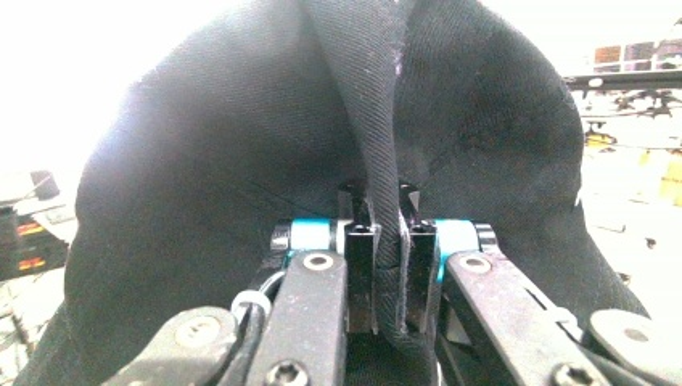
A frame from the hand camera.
Q1. How far does the camera sit from point (275, 280), in centimetres? A rough figure will do. Digits only.
A1. 8

Q2. Tell me the distance from the viewpoint to point (197, 243). (in centimetres) A rough figure will do. Digits only.
A2. 14

Q3. How far back from the lens is point (599, 234), in centimetres? A rough figure will do. Digits only.
A3. 234

Q4. Depth of point (488, 258) from the viewer, in centimetres? A rough figure will do. Digits only.
A4. 8

